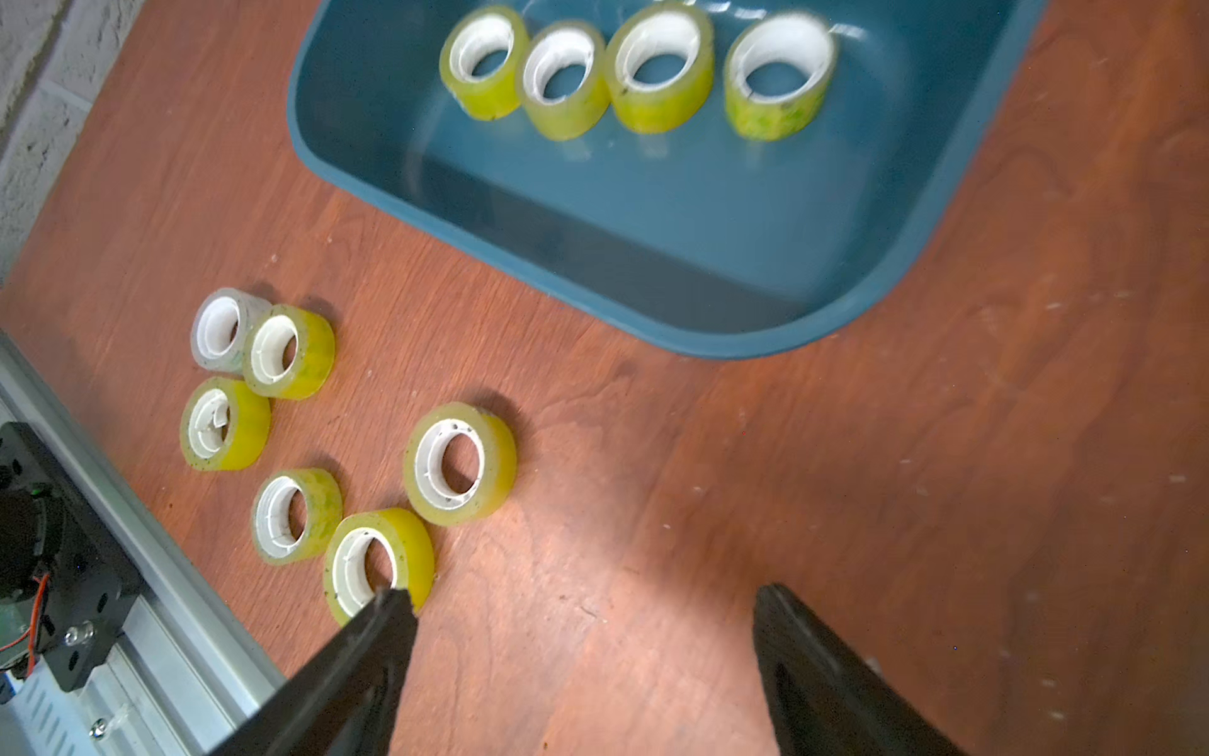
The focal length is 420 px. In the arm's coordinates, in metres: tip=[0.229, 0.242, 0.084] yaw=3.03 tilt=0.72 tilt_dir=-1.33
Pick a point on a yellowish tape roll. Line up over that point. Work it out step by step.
Yellowish tape roll: at (224, 423)
Going straight down, the gripper lands at: (650, 552)
Offset right in the picture ≈ -0.247 m
Offset up in the picture ≈ 0.053 m
Picture right, in the arm's axes = (cos(yaw), sin(yaw)) = (cos(3.03), sin(3.03)) = (-0.994, 0.111)
Picture up, in the arm's axes = (-sin(yaw), cos(yaw)) = (-0.111, -0.994)
Move = offset right × picture right + offset up × picture up = -0.247 × (-0.994, 0.111) + 0.053 × (-0.111, -0.994) = (0.240, -0.080) m
Target = tip + move = (0.229, 0.242) + (0.240, -0.080) = (0.469, 0.162) m
Distance to move = √(0.240² + (-0.080)²) = 0.253 m
Lined up already (within 0.02 m)? 0.253 ≥ 0.02, so no
